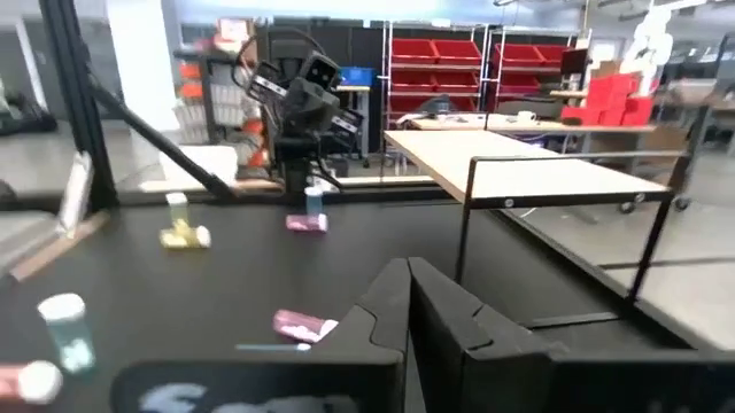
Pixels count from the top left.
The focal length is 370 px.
Scanning the photo from right to left, which object comes up first: the pink bottle seen at (300, 326) or the white cap seen at (39, 378)?
the pink bottle
If you rotated the image a full 360 degrees, which side of the white cap seen at (39, 378) would the pink bottle seen at (300, 326) be on, right or left?
right
